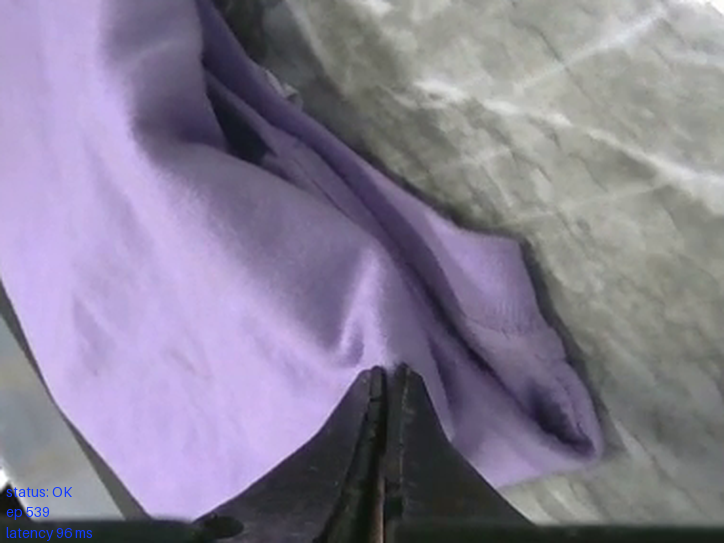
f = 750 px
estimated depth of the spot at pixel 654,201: 12.8 cm
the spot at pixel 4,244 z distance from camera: 32.1 cm
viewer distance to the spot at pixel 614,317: 14.4 cm
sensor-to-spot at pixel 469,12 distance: 14.4 cm
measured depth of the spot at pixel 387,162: 17.9 cm
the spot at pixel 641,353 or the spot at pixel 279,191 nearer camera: The spot at pixel 641,353
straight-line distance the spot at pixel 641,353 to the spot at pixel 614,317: 0.9 cm
